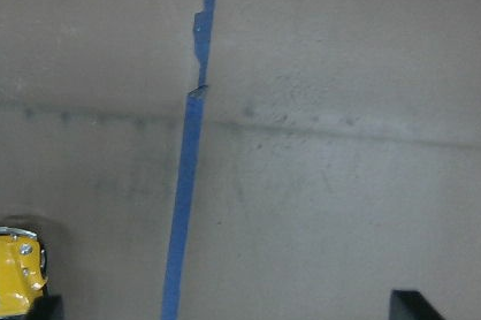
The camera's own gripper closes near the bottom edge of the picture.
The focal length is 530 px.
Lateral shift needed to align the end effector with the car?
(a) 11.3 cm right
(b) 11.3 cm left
(b) 11.3 cm left
